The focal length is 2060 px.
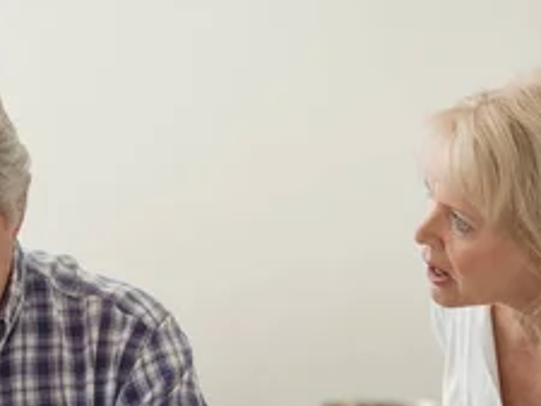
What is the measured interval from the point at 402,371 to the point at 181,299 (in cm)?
45

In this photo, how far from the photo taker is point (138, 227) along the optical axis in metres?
3.91

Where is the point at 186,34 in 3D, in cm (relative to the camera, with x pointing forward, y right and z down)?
(390, -16, -32)

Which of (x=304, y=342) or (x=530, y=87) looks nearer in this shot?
(x=530, y=87)

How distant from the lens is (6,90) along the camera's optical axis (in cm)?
389

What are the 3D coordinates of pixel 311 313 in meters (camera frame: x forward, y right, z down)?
(3.94, 0.08, 0.21)

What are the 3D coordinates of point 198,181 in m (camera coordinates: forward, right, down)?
(3.92, -0.14, -0.04)

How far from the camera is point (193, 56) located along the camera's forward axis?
390 cm

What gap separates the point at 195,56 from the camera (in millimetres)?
3905

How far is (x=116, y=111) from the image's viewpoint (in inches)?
154

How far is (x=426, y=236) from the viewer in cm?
247

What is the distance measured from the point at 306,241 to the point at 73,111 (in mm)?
506

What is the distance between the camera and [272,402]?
155 inches

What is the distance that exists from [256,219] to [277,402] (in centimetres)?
35

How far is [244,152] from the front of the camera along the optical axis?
392cm

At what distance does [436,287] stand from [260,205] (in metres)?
1.45

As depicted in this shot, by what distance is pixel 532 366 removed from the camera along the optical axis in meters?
2.60

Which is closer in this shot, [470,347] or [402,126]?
[470,347]

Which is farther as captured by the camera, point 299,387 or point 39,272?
point 299,387

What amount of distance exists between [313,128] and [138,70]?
13.8 inches

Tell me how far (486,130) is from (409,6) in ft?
4.97
